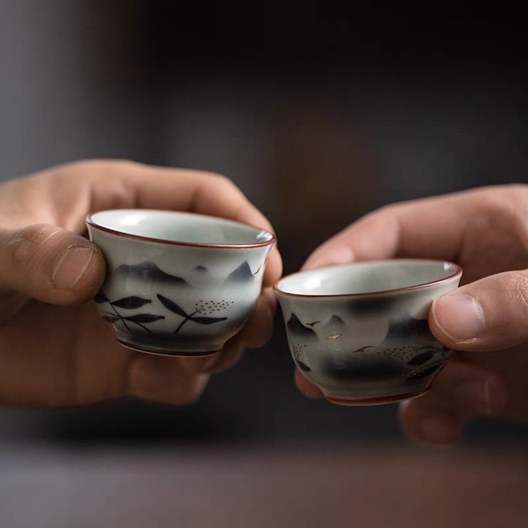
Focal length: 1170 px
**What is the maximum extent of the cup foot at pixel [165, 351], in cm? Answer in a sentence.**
The overall length of the cup foot at pixel [165, 351] works out to 3.5 cm.

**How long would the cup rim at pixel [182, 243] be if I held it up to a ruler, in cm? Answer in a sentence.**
The maximum extent of the cup rim at pixel [182, 243] is roughly 6.5 cm.

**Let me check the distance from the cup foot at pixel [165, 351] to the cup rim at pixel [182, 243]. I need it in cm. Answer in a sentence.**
Going straight from the cup foot at pixel [165, 351] to the cup rim at pixel [182, 243] covers 4.3 cm.

